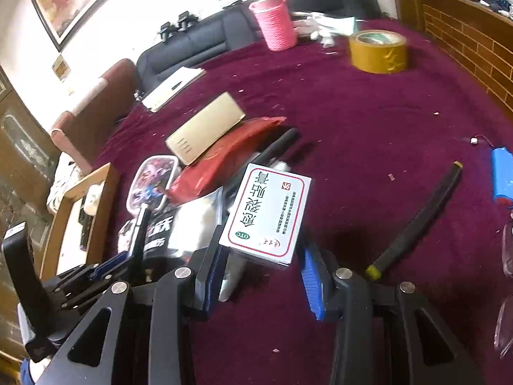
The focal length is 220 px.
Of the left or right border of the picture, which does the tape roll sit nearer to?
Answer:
right
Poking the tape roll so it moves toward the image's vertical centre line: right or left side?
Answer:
right
